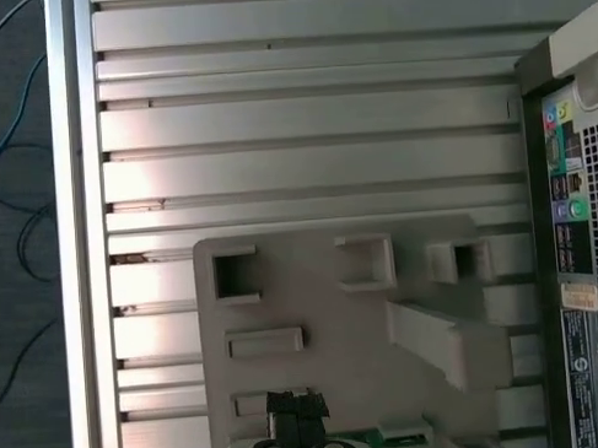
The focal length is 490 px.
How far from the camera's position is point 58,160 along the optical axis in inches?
14.19

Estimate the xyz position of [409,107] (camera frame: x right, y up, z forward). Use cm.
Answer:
(8.6, 9.1, 38.8)

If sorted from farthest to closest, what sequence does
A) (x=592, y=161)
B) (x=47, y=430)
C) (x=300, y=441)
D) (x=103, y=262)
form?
(x=47, y=430) > (x=103, y=262) > (x=592, y=161) > (x=300, y=441)

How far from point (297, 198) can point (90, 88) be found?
0.594 ft

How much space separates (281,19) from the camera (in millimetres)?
382

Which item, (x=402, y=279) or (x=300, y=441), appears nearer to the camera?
(x=300, y=441)

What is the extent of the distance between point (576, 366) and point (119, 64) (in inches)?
16.30

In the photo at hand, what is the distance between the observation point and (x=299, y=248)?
0.368 meters

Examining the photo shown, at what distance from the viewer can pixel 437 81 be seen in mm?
393

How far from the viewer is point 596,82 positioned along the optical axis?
0.322 metres

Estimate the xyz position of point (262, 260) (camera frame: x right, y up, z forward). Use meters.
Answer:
(-0.028, -0.028, 0.365)

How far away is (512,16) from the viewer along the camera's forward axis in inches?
15.68

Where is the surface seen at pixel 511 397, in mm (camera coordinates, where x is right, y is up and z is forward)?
(164, -134, 385)

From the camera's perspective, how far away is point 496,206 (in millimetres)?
392

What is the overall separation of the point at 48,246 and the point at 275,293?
98.9 cm

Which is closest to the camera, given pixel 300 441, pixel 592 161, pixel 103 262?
pixel 300 441

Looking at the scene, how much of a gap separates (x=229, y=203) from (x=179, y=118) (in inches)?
2.98

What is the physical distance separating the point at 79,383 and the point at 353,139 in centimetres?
28.1

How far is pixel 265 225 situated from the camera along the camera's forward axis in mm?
373

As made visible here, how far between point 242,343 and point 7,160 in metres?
1.081

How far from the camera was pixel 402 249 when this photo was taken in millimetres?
376

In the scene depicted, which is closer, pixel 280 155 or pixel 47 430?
pixel 280 155
